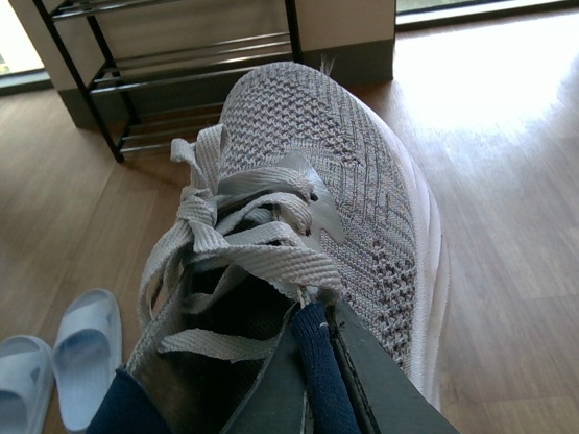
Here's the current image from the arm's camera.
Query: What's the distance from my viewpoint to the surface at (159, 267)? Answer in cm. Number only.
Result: 11.0
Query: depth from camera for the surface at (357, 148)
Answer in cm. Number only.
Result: 16.1
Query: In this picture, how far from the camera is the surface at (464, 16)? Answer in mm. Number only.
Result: 1322
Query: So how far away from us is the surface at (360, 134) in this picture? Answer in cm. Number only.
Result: 16.8
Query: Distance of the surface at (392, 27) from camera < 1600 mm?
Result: Yes.
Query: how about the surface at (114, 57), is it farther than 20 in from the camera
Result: Yes.
